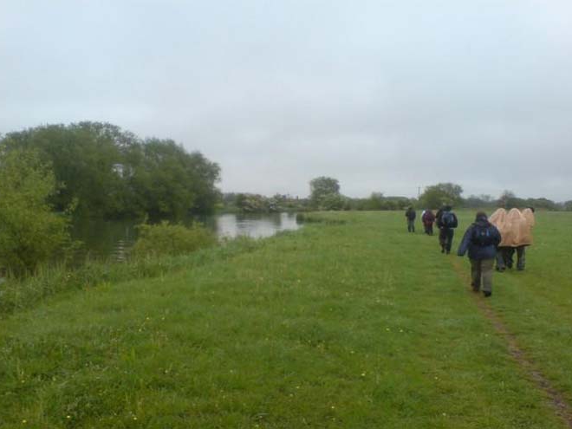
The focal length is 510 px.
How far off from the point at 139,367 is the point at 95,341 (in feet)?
3.91

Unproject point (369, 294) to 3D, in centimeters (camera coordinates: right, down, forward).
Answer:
(186, 178, 1130)

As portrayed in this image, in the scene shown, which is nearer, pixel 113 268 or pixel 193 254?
pixel 113 268

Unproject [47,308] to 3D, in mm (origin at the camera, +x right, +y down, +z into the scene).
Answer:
(-4707, 1847, 9881)

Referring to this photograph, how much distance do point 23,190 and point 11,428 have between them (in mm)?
15769

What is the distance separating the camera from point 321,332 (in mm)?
7947

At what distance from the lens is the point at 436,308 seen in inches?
401

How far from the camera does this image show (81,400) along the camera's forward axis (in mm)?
5393

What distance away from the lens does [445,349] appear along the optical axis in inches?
294

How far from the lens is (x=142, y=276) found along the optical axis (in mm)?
14029

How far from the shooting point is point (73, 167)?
62.7 metres

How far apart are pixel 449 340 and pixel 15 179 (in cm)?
1691

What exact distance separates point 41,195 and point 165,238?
27.7 feet

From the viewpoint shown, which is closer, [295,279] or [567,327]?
[567,327]

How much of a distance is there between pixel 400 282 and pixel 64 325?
8255 millimetres

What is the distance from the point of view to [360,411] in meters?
5.34

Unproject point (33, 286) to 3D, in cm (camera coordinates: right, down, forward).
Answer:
(-606, 173, 1203)

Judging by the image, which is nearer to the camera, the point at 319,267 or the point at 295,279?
the point at 295,279

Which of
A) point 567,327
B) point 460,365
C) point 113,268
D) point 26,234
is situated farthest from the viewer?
point 26,234

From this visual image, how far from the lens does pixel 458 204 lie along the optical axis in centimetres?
928

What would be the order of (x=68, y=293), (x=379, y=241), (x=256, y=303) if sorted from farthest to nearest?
(x=379, y=241) → (x=68, y=293) → (x=256, y=303)

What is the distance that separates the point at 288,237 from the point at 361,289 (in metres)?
18.6

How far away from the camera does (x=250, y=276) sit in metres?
12.9
